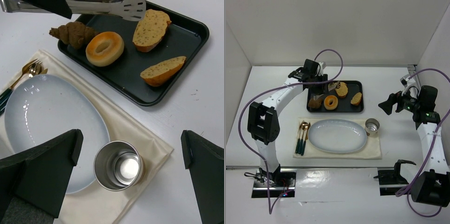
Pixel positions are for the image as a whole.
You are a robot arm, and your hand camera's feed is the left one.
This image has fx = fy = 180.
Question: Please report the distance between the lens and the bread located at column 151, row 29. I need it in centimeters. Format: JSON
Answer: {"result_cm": 43}

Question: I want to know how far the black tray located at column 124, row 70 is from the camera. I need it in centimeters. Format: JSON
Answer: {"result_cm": 44}

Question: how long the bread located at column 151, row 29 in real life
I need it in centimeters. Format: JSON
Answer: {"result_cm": 11}

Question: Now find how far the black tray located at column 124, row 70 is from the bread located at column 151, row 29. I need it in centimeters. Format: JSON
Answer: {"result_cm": 12}

